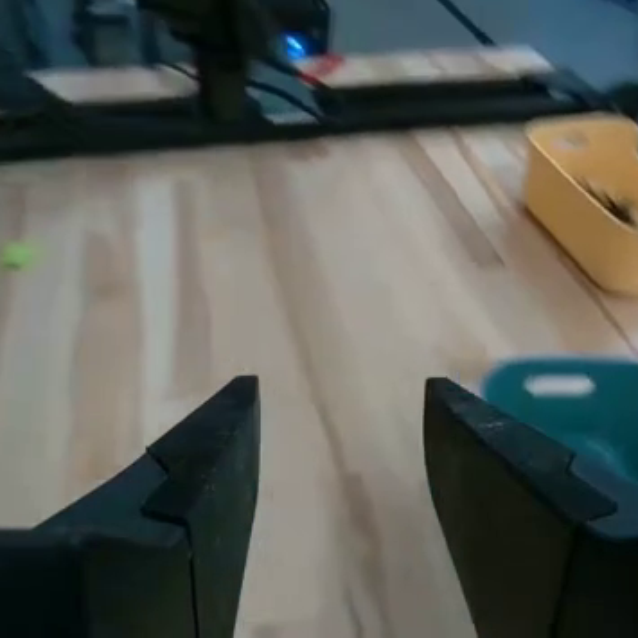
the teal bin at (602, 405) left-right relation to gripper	Right
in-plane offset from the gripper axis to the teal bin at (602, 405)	Right 15 centimeters and down 10 centimeters
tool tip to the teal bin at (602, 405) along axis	17 centimeters
